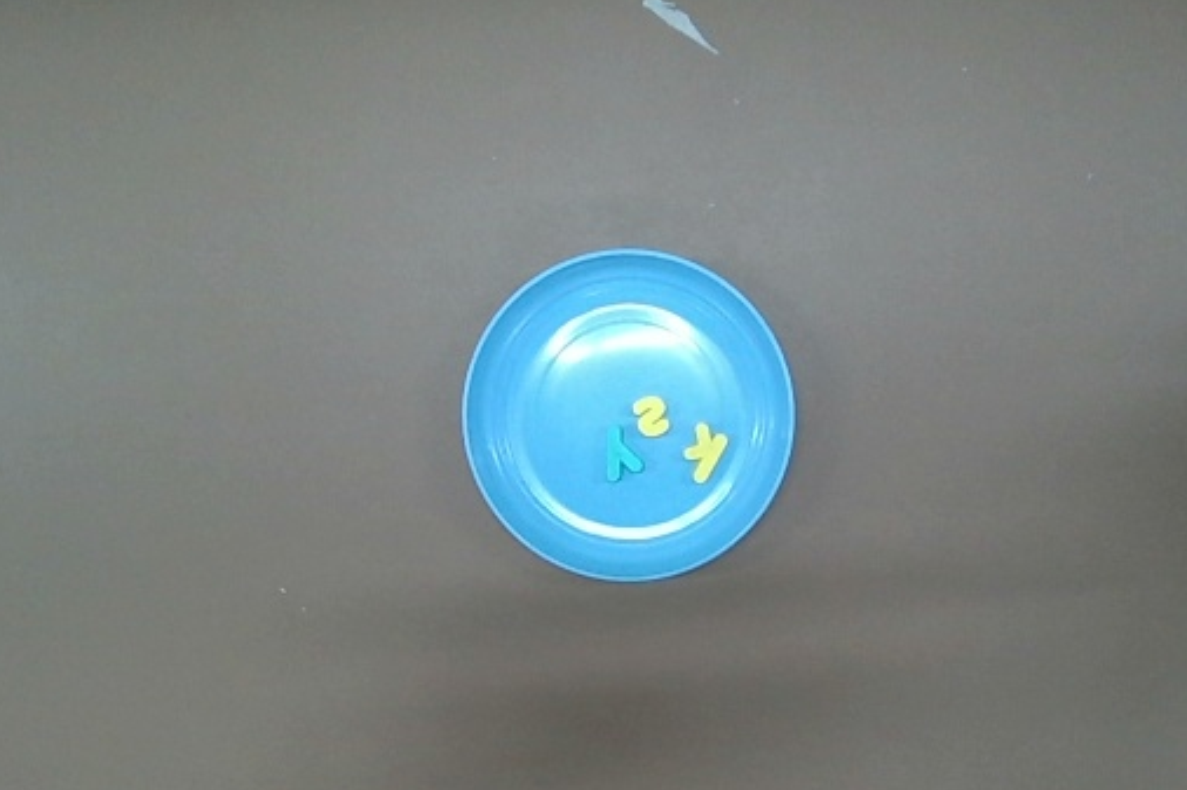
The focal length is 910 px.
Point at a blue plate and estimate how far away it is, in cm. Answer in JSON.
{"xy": [627, 399], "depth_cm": 55.7}
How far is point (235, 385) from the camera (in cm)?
57.2
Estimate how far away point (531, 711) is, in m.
0.59
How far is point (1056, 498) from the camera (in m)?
0.56
